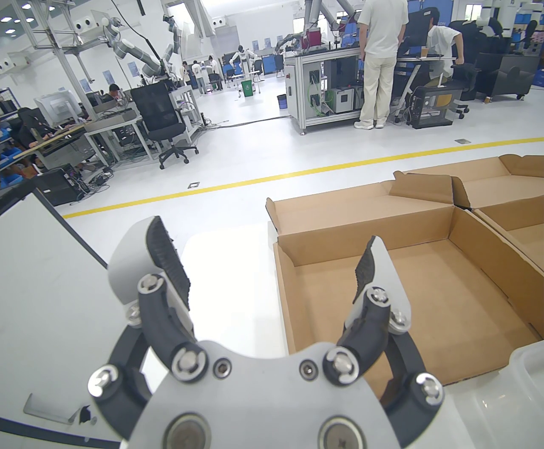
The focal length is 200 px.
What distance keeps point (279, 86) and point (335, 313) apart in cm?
648.9

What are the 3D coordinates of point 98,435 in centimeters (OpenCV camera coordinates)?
(-28.2, 35.2, 30.0)

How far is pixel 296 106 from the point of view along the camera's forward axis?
111.88 inches

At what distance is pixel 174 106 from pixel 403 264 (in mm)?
3486

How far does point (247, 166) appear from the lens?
2.440 metres

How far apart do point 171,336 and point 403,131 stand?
3.235m

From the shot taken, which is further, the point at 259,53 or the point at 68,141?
the point at 259,53

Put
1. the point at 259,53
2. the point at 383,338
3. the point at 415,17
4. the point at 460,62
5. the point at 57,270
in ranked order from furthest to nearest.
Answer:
the point at 259,53, the point at 460,62, the point at 415,17, the point at 57,270, the point at 383,338

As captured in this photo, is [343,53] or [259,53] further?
[259,53]

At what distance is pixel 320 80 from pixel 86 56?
14.676ft

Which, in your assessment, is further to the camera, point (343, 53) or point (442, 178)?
point (343, 53)

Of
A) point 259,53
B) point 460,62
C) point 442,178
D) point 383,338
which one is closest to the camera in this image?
point 383,338

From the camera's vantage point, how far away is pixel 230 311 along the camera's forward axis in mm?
334

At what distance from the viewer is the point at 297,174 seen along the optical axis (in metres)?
2.074

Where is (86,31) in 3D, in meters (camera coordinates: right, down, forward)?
(-2.951, -3.248, 2.932)

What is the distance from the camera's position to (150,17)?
3.222m

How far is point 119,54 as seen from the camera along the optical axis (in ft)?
8.101

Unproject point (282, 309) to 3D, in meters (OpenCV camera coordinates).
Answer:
(0.022, 0.100, 0.246)

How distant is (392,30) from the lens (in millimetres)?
1950

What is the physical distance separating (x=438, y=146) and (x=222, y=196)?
2.331 metres

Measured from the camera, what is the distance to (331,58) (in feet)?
8.037

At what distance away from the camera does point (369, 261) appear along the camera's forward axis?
10.5cm

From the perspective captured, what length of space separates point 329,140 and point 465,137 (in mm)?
1508
